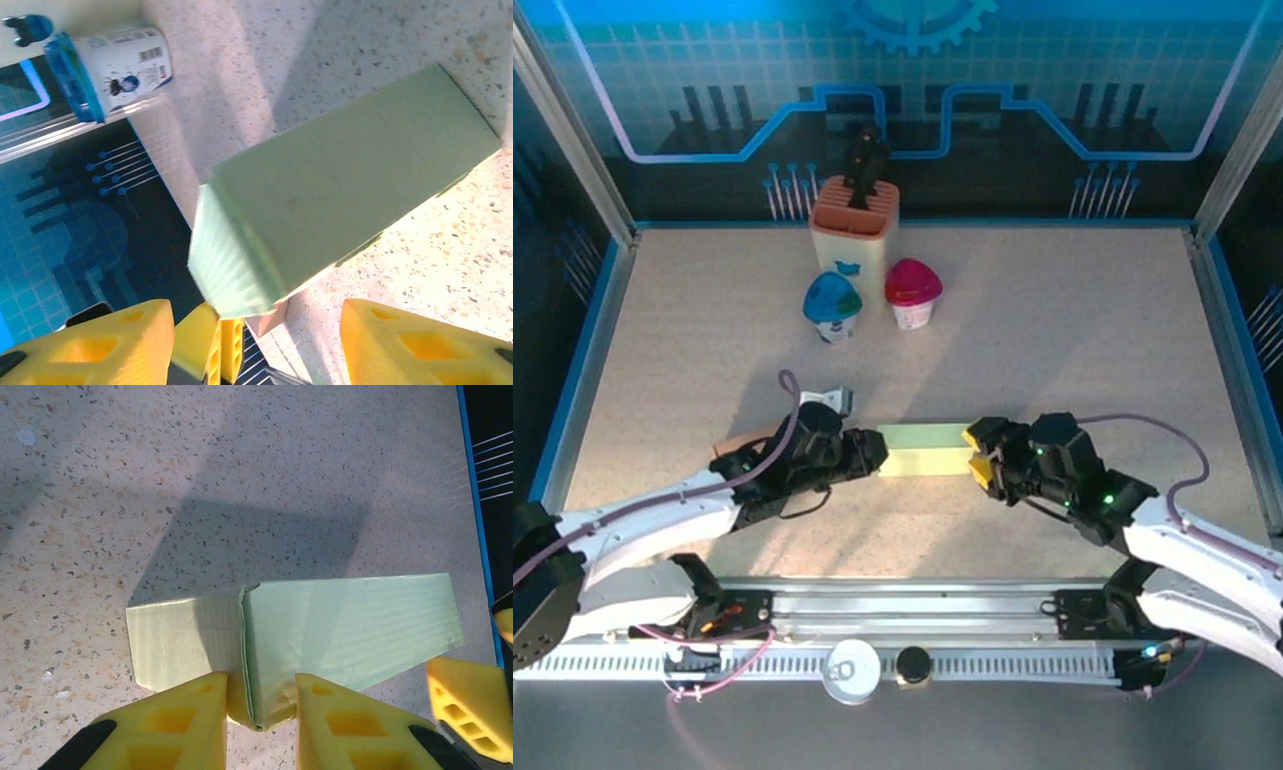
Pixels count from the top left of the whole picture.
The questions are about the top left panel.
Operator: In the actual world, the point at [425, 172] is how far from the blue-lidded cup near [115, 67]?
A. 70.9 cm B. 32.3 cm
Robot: B. 32.3 cm
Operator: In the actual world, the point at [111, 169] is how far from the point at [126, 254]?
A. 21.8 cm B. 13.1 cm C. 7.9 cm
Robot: A. 21.8 cm
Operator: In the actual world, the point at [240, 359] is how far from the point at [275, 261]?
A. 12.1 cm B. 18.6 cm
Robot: B. 18.6 cm
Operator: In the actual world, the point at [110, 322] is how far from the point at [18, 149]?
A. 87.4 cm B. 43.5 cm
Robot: A. 87.4 cm
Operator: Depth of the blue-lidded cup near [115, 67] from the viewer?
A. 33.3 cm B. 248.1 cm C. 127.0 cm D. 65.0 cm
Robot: A. 33.3 cm
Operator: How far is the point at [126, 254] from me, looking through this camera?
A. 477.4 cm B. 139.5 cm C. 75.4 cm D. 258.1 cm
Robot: C. 75.4 cm
